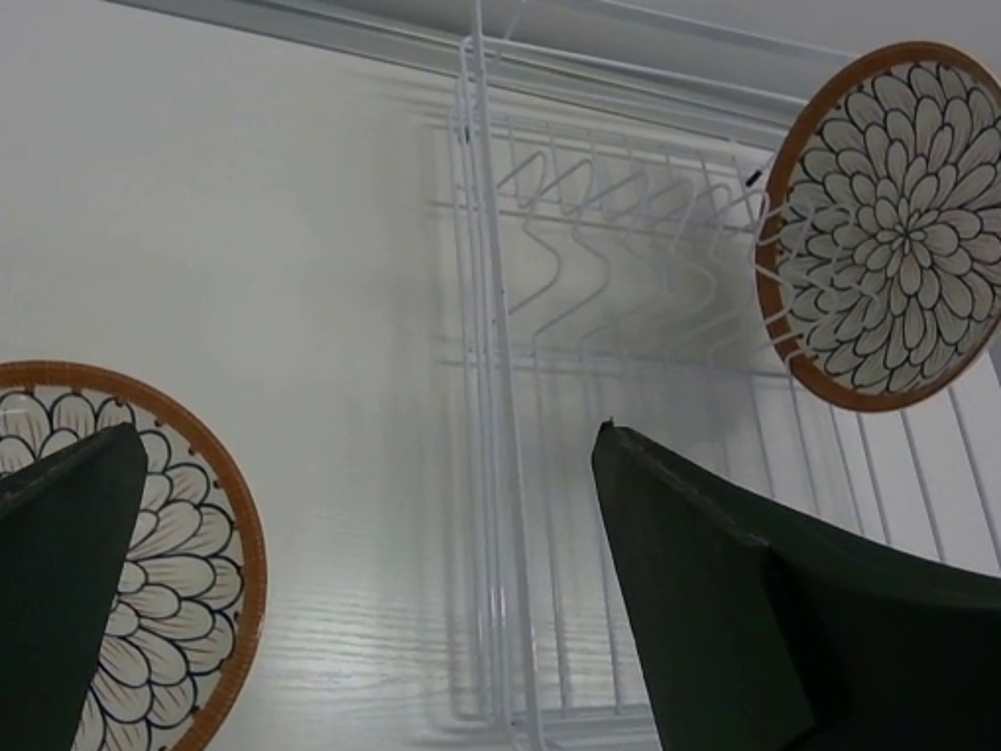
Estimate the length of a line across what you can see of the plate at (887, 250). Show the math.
True span ≈ 19.4 cm
Edge pixels: (883, 410), (892, 47)
Apparent span = √((892 - 883)² + (410 - 47)²) = 363 px
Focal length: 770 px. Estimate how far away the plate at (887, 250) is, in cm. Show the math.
Depth = focal length × true span / apparent span = 770 × 19.4 / 363 = 41.2 cm
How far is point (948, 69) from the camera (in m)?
0.384
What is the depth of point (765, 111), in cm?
63.1
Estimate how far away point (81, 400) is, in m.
0.370
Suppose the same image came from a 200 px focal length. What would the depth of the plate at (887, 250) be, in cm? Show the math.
Depth = focal length × true span / apparent span = 200 × 19.4 / 363 = 10.7 cm
